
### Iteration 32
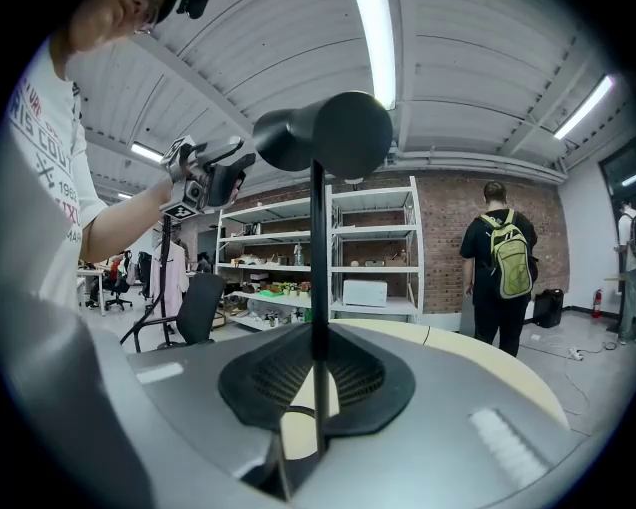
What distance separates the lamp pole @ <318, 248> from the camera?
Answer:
0.11 meters

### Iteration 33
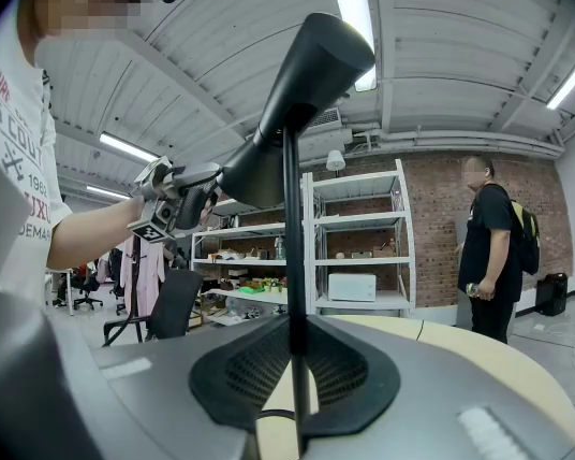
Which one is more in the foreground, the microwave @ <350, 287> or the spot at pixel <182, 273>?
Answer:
The spot at pixel <182, 273>

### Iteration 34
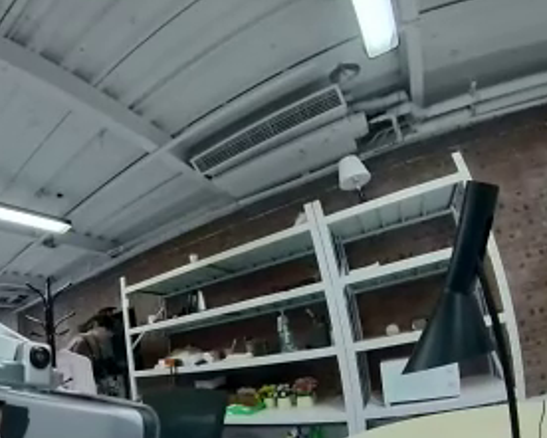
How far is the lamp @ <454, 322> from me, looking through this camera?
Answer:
0.38 meters
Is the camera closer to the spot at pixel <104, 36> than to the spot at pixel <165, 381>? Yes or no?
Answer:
Yes
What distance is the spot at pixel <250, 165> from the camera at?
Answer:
2.48 meters
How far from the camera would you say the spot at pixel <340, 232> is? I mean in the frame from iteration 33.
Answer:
2.08 meters
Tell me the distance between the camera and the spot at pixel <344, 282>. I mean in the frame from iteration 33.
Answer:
1.38 meters
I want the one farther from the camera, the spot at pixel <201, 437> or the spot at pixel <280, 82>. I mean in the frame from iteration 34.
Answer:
The spot at pixel <280, 82>
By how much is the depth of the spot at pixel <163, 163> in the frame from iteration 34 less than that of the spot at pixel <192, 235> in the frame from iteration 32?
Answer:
1.13 meters
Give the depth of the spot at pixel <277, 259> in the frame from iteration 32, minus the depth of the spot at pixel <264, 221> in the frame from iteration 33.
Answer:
-0.44 meters
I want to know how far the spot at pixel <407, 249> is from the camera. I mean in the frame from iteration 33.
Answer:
1.65 meters
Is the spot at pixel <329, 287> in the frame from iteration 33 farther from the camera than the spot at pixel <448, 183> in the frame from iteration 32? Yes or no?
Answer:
No
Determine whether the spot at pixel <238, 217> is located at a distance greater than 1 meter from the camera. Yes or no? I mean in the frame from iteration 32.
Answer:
Yes
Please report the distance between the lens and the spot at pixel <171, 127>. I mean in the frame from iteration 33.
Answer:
1.84 meters
